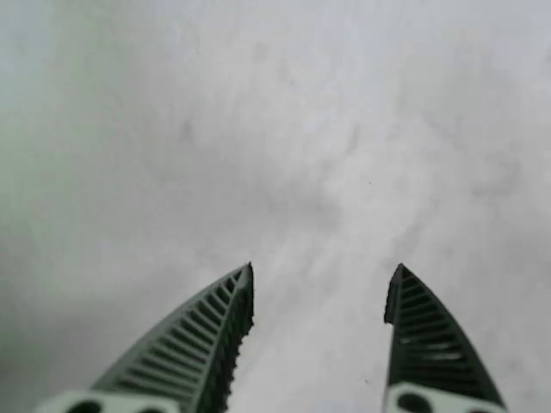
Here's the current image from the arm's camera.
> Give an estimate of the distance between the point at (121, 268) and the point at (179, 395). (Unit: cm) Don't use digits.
Nine centimetres
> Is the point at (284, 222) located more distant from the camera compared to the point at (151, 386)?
Yes
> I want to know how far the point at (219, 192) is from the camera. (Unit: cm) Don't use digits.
Sixteen centimetres
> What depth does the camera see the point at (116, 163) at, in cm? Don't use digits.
Sixteen centimetres
